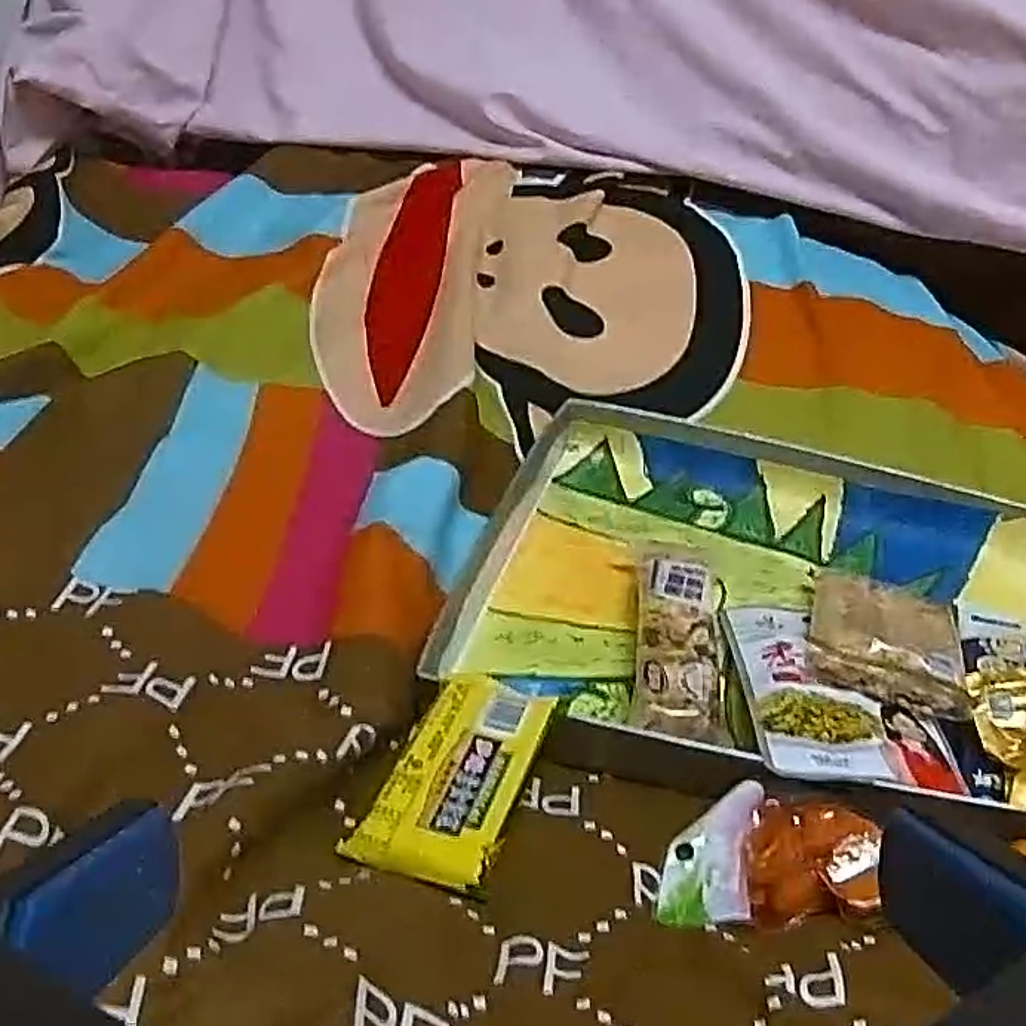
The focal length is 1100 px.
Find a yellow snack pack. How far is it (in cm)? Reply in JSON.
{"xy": [435, 823], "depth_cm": 40.0}
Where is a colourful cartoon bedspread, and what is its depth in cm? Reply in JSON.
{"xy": [122, 488], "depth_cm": 53.7}
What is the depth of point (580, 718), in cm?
45.8
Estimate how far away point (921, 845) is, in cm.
12.7
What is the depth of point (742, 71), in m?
0.783
